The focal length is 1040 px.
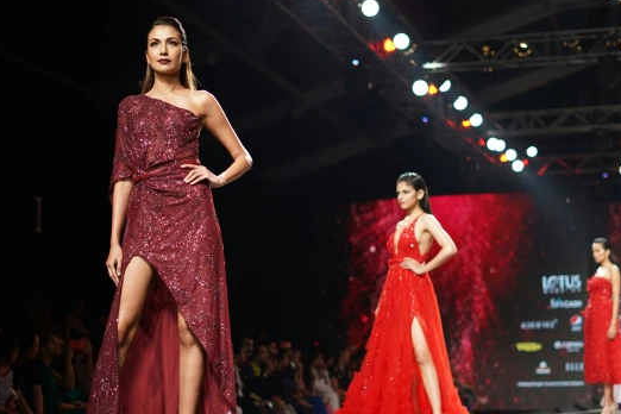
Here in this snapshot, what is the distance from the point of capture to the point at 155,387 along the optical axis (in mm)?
3230

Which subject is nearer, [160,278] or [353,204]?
[160,278]

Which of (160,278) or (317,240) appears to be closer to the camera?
(160,278)

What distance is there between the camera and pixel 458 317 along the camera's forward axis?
14.4 m

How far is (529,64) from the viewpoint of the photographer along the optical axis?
9980 millimetres

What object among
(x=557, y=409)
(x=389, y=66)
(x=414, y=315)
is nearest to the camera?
(x=414, y=315)

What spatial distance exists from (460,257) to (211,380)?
11.4 meters

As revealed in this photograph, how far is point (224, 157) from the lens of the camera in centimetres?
1184

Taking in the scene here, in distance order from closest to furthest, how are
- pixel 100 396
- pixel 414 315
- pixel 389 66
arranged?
pixel 100 396, pixel 414 315, pixel 389 66

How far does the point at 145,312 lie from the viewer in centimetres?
324

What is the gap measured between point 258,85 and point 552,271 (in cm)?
528

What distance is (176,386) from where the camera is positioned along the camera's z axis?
325cm

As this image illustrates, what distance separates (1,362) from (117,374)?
322cm

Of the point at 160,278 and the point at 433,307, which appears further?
the point at 433,307

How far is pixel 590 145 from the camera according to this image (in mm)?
13529

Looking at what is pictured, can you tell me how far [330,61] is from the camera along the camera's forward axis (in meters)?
11.2

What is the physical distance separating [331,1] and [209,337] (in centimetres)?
605

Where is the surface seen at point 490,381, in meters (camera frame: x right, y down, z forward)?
(2.44, 2.36, 14.07)

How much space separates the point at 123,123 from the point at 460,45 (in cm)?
760

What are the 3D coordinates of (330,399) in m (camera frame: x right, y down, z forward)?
(0.20, 1.98, 10.74)

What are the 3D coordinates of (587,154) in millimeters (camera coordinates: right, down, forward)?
(3460, -661, 13103)

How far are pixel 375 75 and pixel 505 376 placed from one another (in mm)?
5287

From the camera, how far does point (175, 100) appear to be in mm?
3171
